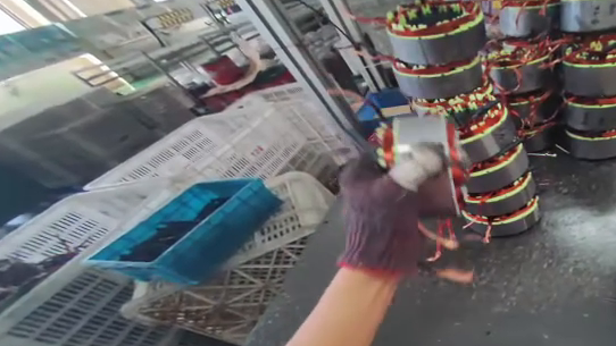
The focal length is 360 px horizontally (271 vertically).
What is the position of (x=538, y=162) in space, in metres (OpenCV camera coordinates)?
(0.406, -0.044, 0.590)

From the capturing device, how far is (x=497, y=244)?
448mm

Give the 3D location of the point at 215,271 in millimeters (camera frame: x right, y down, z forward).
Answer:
(-165, 251, 795)

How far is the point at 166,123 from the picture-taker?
15.291 feet

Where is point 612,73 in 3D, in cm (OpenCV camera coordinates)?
(39.1, -19.8, 40.6)

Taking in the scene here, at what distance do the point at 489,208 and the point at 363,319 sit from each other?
27.3cm

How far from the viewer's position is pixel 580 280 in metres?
0.329

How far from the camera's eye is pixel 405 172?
248 mm

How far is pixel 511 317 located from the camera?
34.2cm

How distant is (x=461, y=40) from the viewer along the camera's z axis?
1.398 feet

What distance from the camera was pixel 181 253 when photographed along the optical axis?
742mm

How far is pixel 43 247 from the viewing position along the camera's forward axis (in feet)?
5.056

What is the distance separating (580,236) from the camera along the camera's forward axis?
1.262 feet
